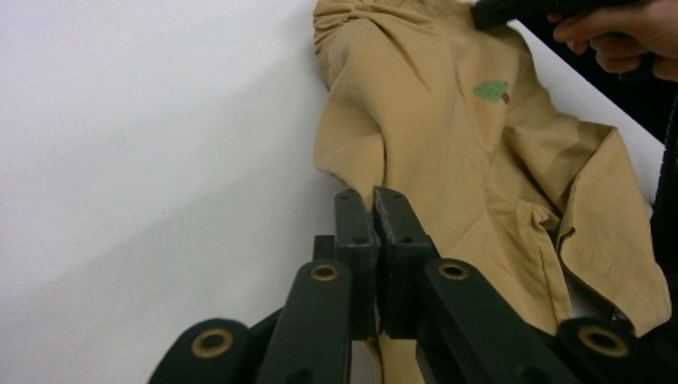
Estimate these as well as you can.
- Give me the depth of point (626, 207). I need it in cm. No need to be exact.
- Somewhere near 24 cm.
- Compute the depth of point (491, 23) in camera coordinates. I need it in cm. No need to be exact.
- It's 29 cm away.
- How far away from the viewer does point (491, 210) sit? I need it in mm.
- Maybe 241 mm.
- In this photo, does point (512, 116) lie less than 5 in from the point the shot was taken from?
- no
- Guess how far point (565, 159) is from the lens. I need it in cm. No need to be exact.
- Its depth is about 27 cm.
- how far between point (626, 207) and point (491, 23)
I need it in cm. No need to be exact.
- Straight line: 18 cm.
